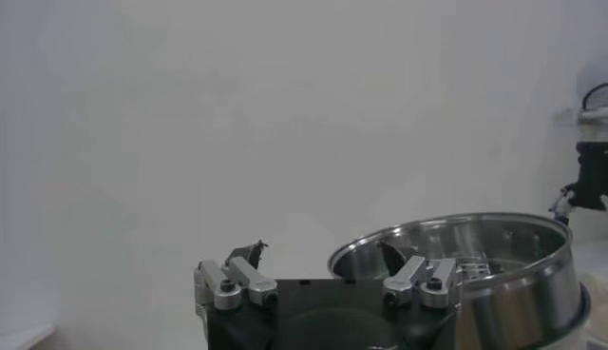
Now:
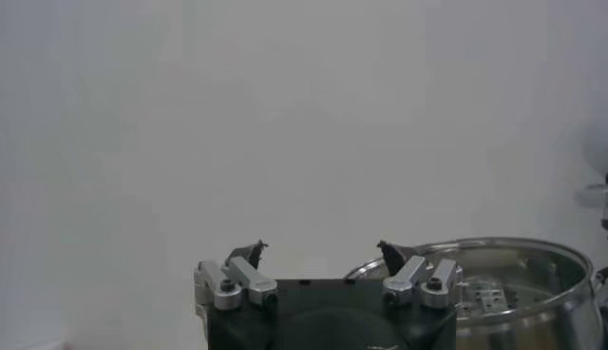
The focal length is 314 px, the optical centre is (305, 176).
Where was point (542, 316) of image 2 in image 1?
[523, 280]
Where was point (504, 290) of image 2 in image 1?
[489, 263]
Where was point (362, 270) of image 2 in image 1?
[351, 247]
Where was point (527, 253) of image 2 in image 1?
[512, 226]
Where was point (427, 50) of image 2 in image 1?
[417, 29]
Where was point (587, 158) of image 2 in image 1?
[573, 137]
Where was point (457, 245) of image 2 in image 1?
[445, 222]
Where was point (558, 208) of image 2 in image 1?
[543, 187]
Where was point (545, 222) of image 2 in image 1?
[531, 200]
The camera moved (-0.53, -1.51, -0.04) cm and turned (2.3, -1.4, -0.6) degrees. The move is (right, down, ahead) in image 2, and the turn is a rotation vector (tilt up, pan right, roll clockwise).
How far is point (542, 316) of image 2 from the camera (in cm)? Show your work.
Same point in image 1: (523, 280)
Lens distortion: small
With the camera's turn undone = (523, 280) rotated by (-2.3, 1.4, 0.6) degrees = (537, 299)
Disparity in y = 299 - 316 = -17 px
Pixels from centre = 299 - 176 = 123 px
Depth = (focal length * move down - pixels from centre * move ahead) / disparity = (314 * (-1.51) - 123 * (-0.04)) / (-17) = (-474.14 - (-4.92)) / (-17) = -469.22 / (-17) = 27.6 cm
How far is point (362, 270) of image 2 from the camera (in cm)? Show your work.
Same point in image 1: (351, 247)
Lens distortion: small
With the camera's turn undone = (351, 247) rotated by (-2.3, 1.4, 0.6) degrees = (359, 261)
Disparity in y = 261 - 270 = -9 px, too small to triangulate
Estimated depth ~ 48.7 cm
